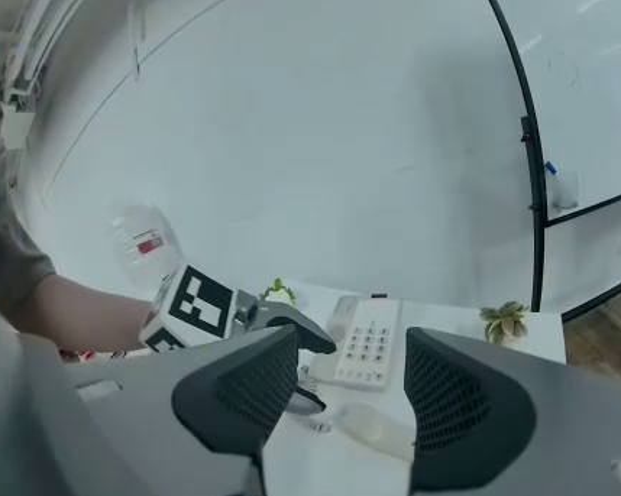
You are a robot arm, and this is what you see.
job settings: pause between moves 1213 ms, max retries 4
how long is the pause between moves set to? the pause between moves is set to 1213 ms.
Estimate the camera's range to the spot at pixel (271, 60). 71.8cm
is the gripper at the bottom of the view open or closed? it's open, with a clear gap between its two dark fingers.
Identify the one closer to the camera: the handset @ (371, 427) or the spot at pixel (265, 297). the handset @ (371, 427)
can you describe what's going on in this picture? a wide-angle view looks past two dark gripper fingers at a white table with a push-button phone and a couple of small plants on it. another gripper with a black and white marker block reaches in from the left, near someone's arm. behind it all there's a plain pale wall and part of a whiteboard on a black frame.
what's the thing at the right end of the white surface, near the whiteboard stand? it's a small plant with green and brownish leaves.
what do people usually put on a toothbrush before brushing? toothpaste
